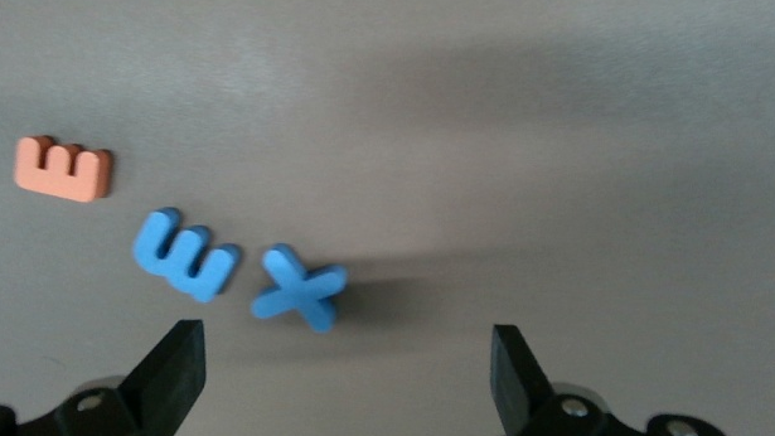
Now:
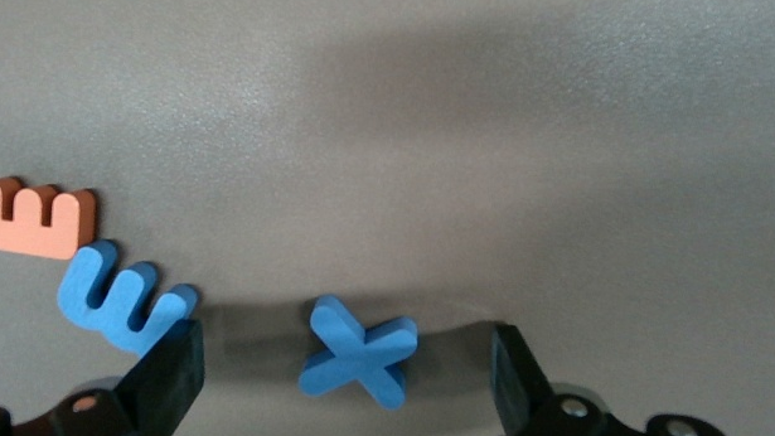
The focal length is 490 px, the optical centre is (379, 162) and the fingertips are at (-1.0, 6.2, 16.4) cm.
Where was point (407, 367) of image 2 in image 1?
[337, 301]
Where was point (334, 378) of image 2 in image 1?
[279, 306]
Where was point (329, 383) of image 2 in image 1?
[275, 309]
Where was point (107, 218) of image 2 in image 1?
[117, 172]
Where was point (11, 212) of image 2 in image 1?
[45, 163]
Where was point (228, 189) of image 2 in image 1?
[211, 156]
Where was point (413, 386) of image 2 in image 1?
[341, 317]
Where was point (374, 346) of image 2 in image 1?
[310, 283]
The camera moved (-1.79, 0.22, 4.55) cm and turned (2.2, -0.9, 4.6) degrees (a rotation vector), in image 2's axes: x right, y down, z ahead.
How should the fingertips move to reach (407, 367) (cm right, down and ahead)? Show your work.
Match in image 1: (337, 301)
Lens distortion: small
Corrected for the turn = (337, 301) rotated by (-2.2, 0.9, -4.6) degrees = (356, 324)
Disparity in x = 356 − 407 = -51 px
Pixels from centre = 356 − 379 = -23 px
Depth = (focal length × move right − pixels from centre × move ahead) ÷ disparity = (490 × (-1.79) − (-23) × 4.55) ÷ (-51) = (-877.1 − (-104.65)) ÷ (-51) = -772.45 ÷ (-51) = 15.1 cm
Right of the camera = (x − centre x) × depth ÷ focal length = (407 − 379) × 15.1 ÷ 490 = 0.9 cm
Down from the camera = (y − centre y) × depth ÷ focal length = (367 − 162) × 15.1 ÷ 490 = 6.3 cm
From the fingertips = (right, down, depth) − fingertips = (0.9, 6.3, 15.1) − (-1.0, 6.2, 16.4) = (1.9, 0.1, -1.3) cm
Would closing now pinch that exact spot? yes
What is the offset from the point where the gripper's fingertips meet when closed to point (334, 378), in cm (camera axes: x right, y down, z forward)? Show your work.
Match in image 1: (279, 306)
Lens distortion: small
Corrected for the turn = (279, 306) rotated by (-2.2, 0.9, -4.6) degrees = (299, 334)
Disparity in y = 334 − 378 = -44 px
Pixels from centre = 334 − 162 = 172 px
Depth = (focal length × move down − pixels from centre × move ahead) ÷ disparity = (490 × 0.22 − 172 × 4.55) ÷ (-44) = (107.8 − 782.6) ÷ (-44) = -674.8 ÷ (-44) = 15.3 cm
Right of the camera = (x − centre x) × depth ÷ focal length = (334 − 379) × 15.3 ÷ 490 = -1.4 cm
Down from the camera = (y − centre y) × depth ÷ focal length = (378 − 162) × 15.3 ÷ 490 = 6.7 cm
From the fingertips = (right, down, depth) − fingertips = (-1.4, 6.7, 15.3) − (-1.0, 6.2, 16.4) = (-0.4, 0.5, -1.1) cm
Would closing now pinch that exact spot? yes
